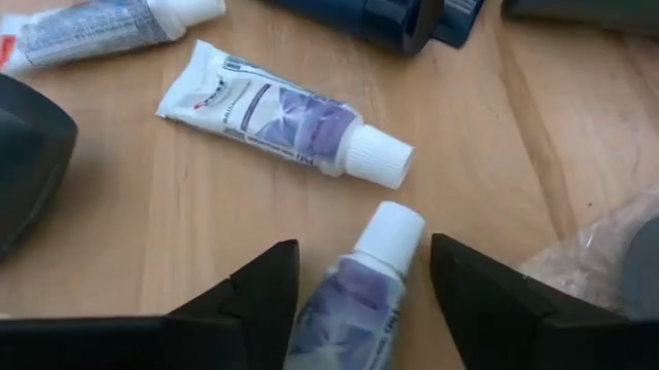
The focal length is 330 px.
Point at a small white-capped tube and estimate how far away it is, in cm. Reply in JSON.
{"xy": [354, 298], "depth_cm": 8.8}
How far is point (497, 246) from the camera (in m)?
0.103
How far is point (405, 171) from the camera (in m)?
0.104
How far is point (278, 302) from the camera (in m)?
0.080
